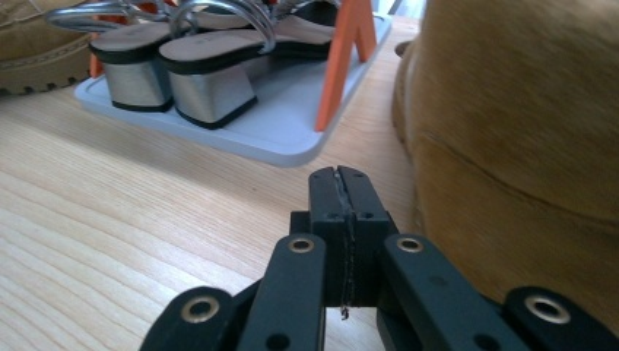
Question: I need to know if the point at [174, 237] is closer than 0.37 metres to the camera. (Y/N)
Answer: Y

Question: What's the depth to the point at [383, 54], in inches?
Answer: 12.7 inches

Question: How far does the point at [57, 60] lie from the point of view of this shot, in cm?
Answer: 30.2 centimetres

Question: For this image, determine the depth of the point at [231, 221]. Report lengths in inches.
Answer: 7.7 inches

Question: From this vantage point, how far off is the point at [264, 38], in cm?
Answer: 22.8 centimetres

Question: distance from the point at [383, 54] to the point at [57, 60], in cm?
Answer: 31.7 centimetres

